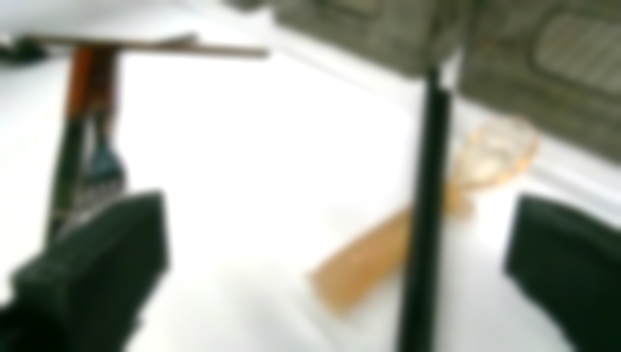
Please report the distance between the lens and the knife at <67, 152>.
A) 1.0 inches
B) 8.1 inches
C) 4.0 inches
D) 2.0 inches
B
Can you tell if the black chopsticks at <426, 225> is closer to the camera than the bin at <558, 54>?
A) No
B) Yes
B
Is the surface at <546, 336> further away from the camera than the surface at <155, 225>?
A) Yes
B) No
A
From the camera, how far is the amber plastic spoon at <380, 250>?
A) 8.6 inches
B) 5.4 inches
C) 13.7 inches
B
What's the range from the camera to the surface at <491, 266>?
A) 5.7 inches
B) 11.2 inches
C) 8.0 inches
A
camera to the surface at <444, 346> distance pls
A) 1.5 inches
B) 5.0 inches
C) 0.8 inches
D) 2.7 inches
B
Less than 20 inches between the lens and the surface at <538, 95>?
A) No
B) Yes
B
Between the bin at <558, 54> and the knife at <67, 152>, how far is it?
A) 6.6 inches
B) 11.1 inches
B
